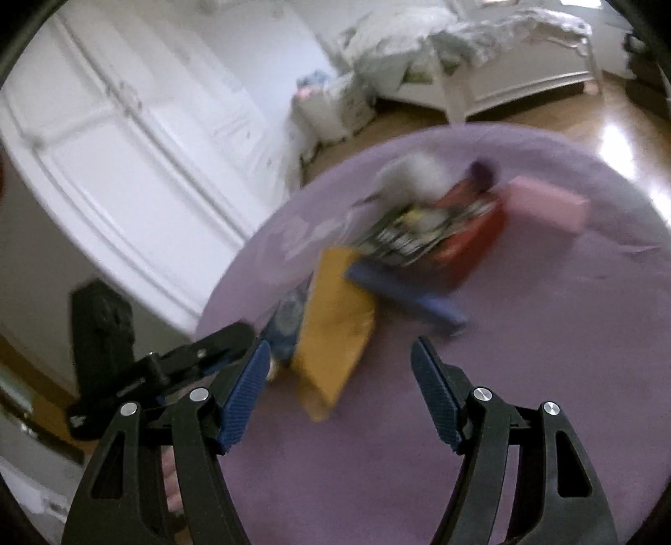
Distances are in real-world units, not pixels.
Q1. I'm wondering how far the spot at pixel [486, 126] is from the spot at pixel [398, 309]. A rough figure will do. Tell me briefly.
A1. About 12 inches, straight-line.

Q2. Need depth of the spot at pixel [398, 309] from the camera. A rough figure will do. Tell me briefly.
A2. The depth is 8 inches.

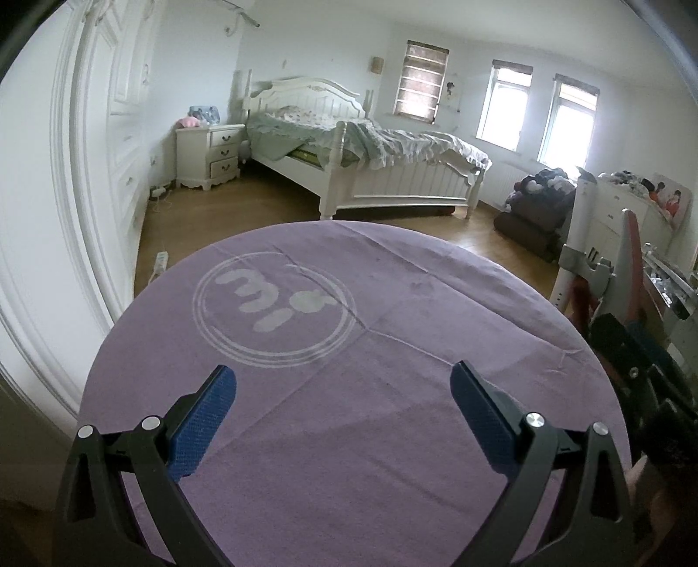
Q3. I'm wondering how far the spot at pixel [420, 96] is from the spot at pixel [206, 338]. A rough figure will do. Tell me briefly.
A3. About 175 inches, straight-line.

Q4. Need depth of the spot at pixel [188, 113] from the camera. A rough figure will do. Tell me briefly.
A4. The depth is 72 inches.

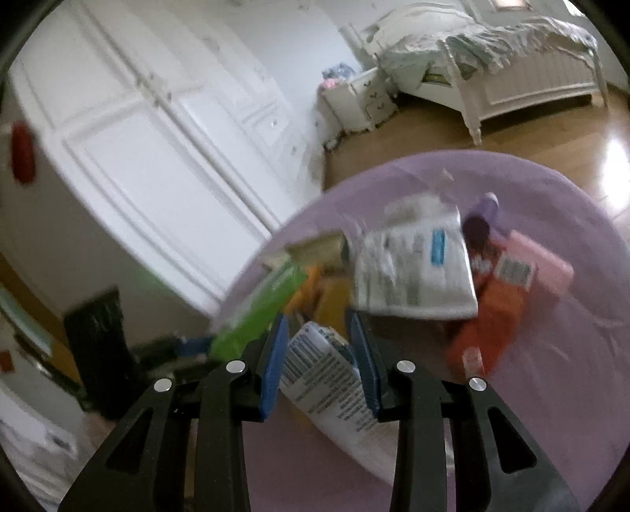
Q5. I'm wondering how far the spot at pixel [288, 91] is from the spot at pixel [335, 179]. A rough figure will do. Tell me briefly.
A5. About 46 inches, straight-line.

Q6. Need depth of the spot at pixel [275, 130] from the camera. A rough figure will do. Tell me briefly.
A6. The depth is 53 inches.

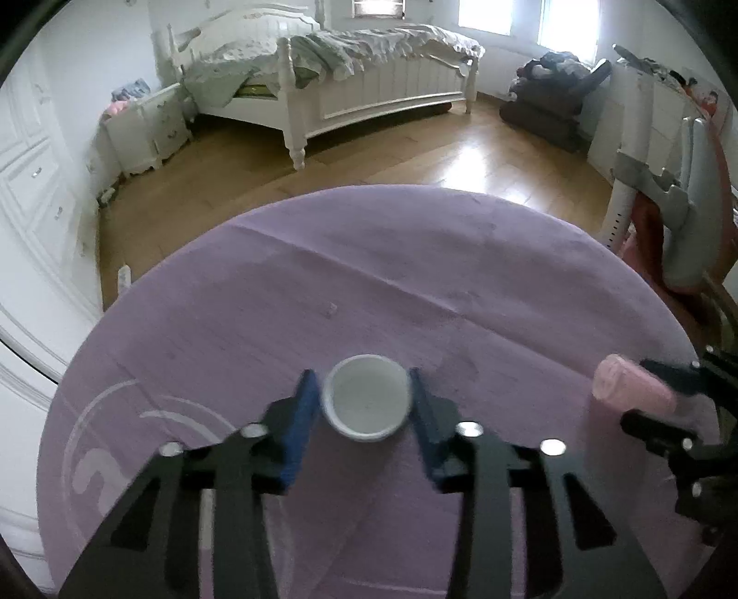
Q7. I'm wondering how far the spot at pixel [144, 217] is from the spot at pixel [248, 240]. A rough figure will do. Tell me briefly.
A7. About 64 inches, straight-line.

Q8. Need depth of the spot at pixel [224, 216] from the camera. A rough figure will do. Tell me briefly.
A8. The depth is 44 inches.

